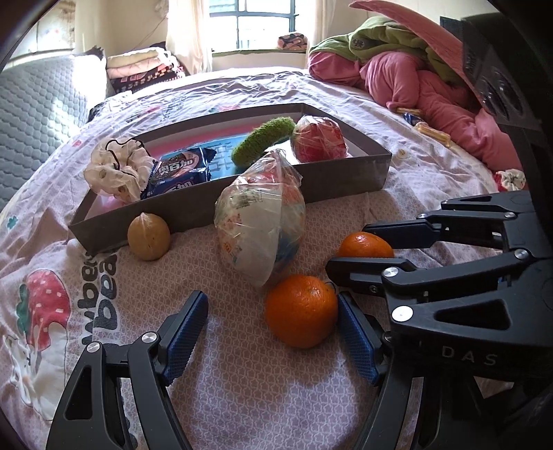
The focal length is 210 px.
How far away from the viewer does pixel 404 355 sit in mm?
52

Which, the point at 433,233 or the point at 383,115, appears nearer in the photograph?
the point at 433,233

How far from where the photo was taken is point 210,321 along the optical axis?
0.113m

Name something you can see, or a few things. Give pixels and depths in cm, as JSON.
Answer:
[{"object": "tan round fruit", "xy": [149, 237], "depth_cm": 12.5}, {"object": "grey box", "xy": [345, 178], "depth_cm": 16.8}, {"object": "white scrunchie", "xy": [114, 170], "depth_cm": 14.2}, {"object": "red wrapped ball", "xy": [320, 140], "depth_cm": 15.3}, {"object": "blue biscuit packet", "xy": [180, 171], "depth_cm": 16.6}]

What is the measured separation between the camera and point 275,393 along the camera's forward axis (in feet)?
0.272

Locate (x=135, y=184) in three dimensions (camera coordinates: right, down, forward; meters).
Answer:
(-0.119, -0.046, 0.154)

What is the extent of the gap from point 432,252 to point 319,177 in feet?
0.363

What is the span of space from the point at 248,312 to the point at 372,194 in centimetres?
15.3

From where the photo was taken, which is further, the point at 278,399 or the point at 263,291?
the point at 263,291

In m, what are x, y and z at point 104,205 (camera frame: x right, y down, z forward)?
(-0.190, -0.036, 0.184)

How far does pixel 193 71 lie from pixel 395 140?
97.54 inches

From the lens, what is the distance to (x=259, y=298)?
0.404ft

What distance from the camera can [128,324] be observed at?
10.7cm

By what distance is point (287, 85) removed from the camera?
55.4 cm

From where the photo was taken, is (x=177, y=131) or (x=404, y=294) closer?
(x=404, y=294)

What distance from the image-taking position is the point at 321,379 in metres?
0.088

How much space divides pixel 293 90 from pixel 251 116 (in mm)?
295

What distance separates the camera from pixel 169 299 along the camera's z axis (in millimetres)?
121
